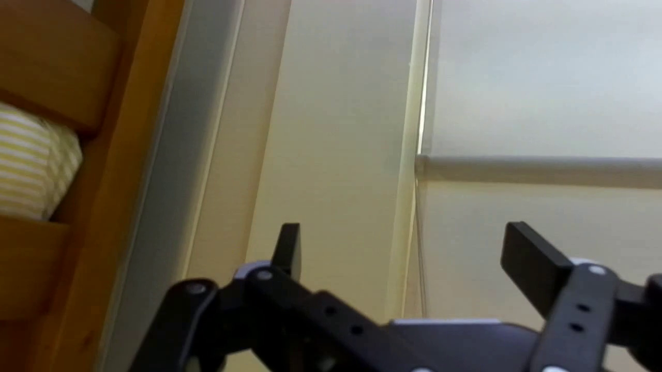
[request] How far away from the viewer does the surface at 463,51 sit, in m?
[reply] 0.354
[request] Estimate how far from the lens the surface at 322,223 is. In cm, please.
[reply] 35.2
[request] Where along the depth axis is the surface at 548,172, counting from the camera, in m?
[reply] 0.293
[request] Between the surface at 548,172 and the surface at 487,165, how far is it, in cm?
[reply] 4.5
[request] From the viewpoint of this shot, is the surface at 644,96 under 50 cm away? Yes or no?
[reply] Yes.
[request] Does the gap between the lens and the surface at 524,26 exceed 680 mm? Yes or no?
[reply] No.
